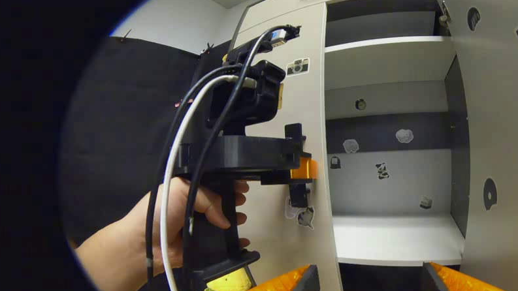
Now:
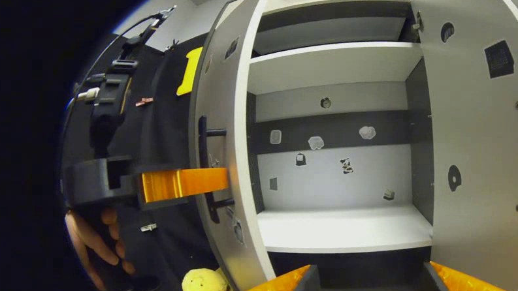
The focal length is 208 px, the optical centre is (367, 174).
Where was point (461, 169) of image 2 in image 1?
[497, 183]
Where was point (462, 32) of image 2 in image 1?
[489, 18]
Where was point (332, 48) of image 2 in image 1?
[358, 46]
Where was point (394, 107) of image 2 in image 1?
[432, 108]
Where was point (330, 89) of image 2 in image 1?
[364, 89]
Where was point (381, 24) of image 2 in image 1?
[410, 19]
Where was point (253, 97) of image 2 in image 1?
hidden
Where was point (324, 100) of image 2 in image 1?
[359, 101]
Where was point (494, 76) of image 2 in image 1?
out of view
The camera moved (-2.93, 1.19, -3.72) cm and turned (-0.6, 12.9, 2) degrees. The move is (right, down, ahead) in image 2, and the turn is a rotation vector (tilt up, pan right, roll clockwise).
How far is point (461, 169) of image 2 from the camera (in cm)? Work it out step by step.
Match in image 1: (497, 183)
Lens distortion: too large to triangulate
Estimated depth ~ 26.0 cm
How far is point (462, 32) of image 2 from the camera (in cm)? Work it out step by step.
Match in image 1: (489, 18)
Lens distortion: too large to triangulate
Estimated depth ~ 18.0 cm
